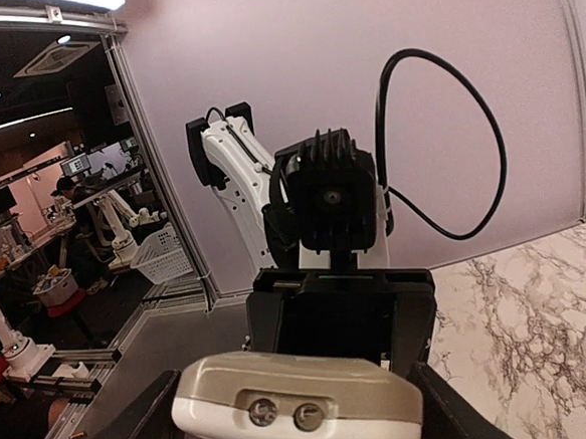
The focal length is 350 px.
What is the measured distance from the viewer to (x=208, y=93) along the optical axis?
2.293 ft

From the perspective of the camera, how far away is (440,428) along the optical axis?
0.240ft

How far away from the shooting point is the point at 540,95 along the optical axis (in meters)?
0.618

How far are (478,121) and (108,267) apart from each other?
11.421ft

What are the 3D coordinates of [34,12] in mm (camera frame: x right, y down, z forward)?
(-418, -333, 380)

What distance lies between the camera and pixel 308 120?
700 mm

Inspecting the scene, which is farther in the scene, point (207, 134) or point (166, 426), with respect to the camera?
point (207, 134)

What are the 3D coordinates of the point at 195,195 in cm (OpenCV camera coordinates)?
(-23.0, -5.6, 79.5)

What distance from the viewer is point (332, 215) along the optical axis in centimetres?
16.0

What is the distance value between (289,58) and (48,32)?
18.61 inches

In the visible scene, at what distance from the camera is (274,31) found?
2.083ft

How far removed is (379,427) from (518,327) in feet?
1.866

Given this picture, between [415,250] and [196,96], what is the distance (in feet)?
2.004

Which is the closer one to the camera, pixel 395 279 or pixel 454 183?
pixel 395 279

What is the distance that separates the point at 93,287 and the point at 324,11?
333.6 centimetres

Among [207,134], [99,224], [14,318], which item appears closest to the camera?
[207,134]

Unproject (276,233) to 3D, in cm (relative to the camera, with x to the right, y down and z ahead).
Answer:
(-1.5, 1.3, 31.9)

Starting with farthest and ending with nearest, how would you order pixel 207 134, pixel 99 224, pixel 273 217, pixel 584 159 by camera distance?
pixel 99 224 > pixel 584 159 > pixel 207 134 > pixel 273 217

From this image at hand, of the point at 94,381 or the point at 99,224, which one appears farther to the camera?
the point at 99,224

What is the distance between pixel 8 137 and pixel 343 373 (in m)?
4.825

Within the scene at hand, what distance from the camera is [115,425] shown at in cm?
6.2

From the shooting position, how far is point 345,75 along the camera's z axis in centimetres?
65.7

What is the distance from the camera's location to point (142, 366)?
0.693 metres
